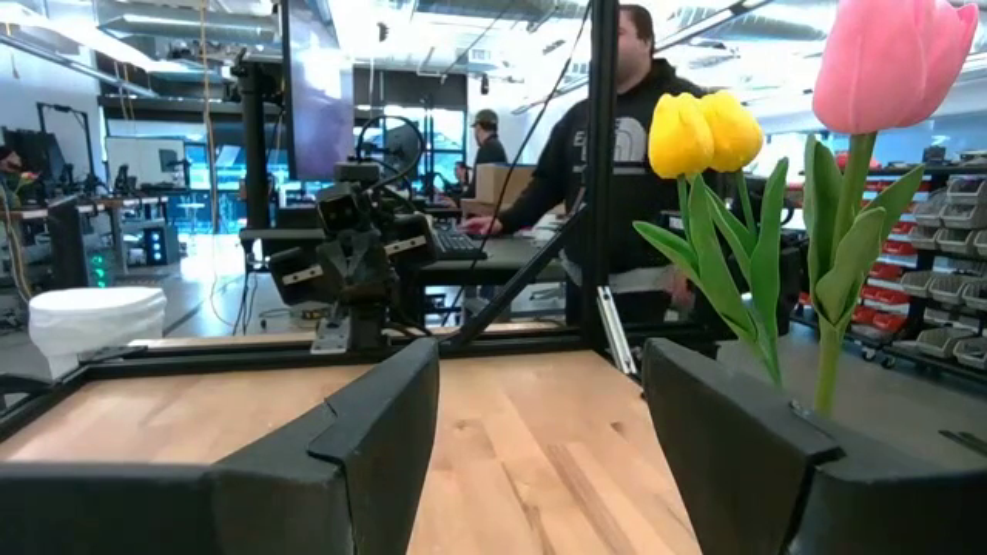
Horizontally speaking, is the pink tulip right of the tool tip? Return a boolean.
Answer:
true
What lateral and vertical jog brings the TCP onto the line toward the thin green stem @ (745, 198)? A rough figure will do.
Answer:
right: 5 inches, then up: 0 inches
As viewed from the wrist camera, by how much is the pink tulip above or below the gripper's line? A rough figure will do.
Answer:
up: 3 inches
